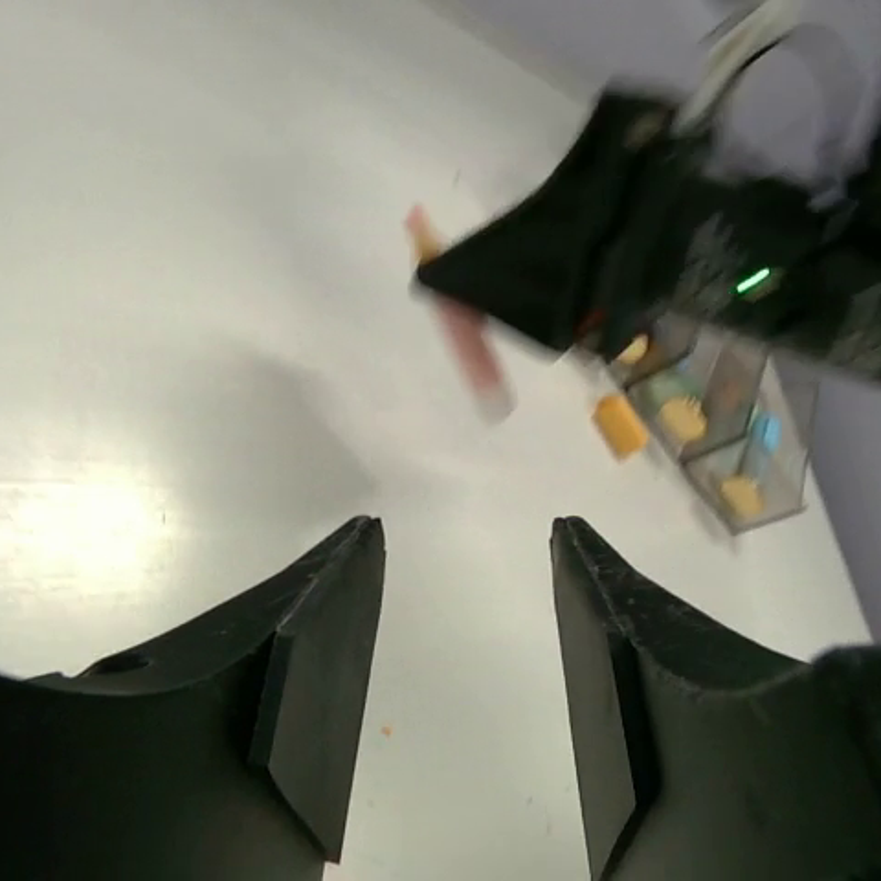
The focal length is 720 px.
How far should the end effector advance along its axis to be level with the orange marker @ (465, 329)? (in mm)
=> 166 mm
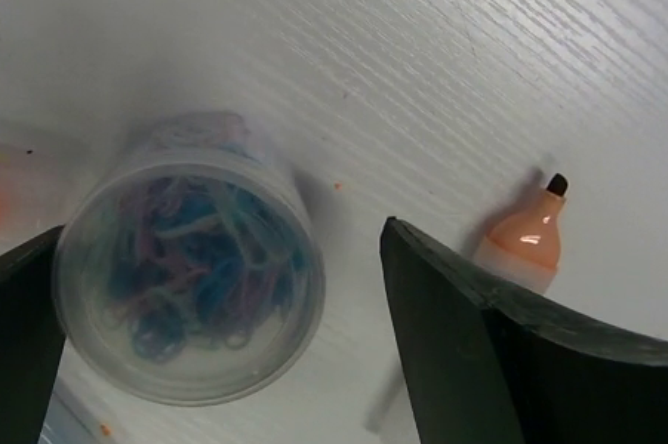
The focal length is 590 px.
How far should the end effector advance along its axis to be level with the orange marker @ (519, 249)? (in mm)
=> 9 mm
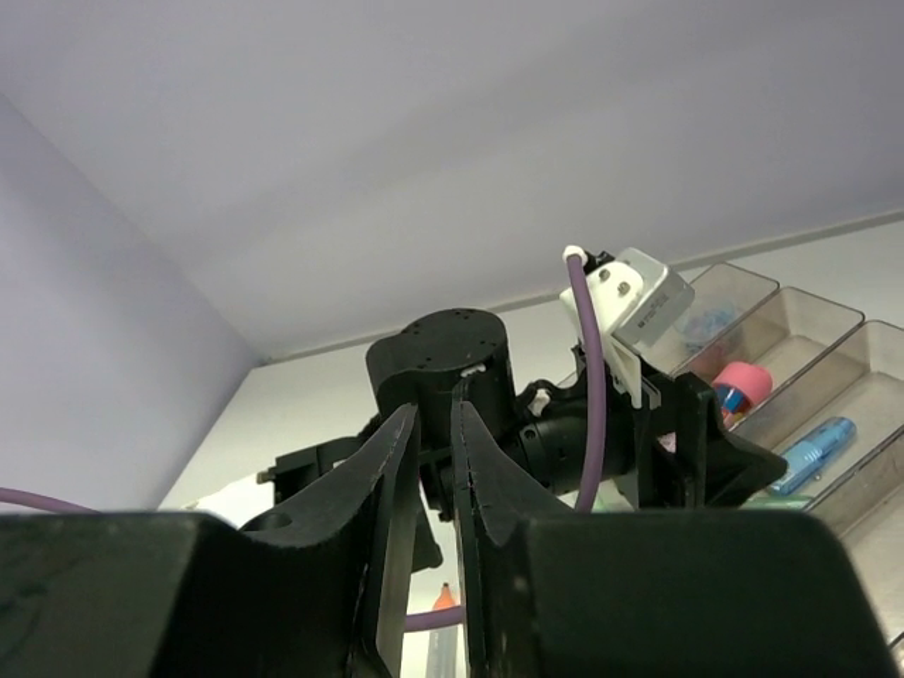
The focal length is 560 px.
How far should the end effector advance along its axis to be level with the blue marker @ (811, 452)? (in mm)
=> 127 mm
